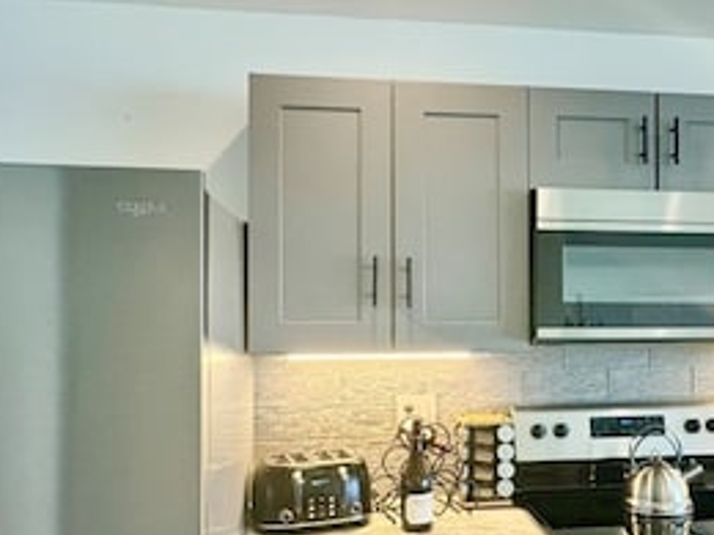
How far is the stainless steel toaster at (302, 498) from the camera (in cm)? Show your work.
Endpoints: (249, 495), (372, 491)
Physical size ≈ 34.7 cm
Apparent size = √((372 - 249)² + (495 - 491)²) = 123 px
Focal length ≈ 730 px
Depth = focal length × physical size / apparent size = 730 × 34.7 / 123 = 205.9 cm
